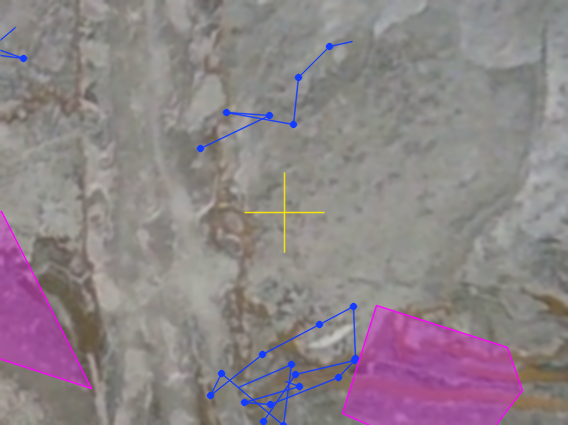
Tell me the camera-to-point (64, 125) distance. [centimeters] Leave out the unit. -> 16.7
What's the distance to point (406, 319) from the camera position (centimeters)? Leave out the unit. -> 13.2
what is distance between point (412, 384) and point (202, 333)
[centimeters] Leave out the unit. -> 4.4
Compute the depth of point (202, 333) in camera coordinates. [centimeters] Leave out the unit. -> 15.5
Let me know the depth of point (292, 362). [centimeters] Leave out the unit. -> 14.4
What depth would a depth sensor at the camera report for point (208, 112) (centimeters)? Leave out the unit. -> 14.7
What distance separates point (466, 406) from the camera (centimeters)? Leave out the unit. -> 12.8
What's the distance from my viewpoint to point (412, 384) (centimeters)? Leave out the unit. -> 13.2
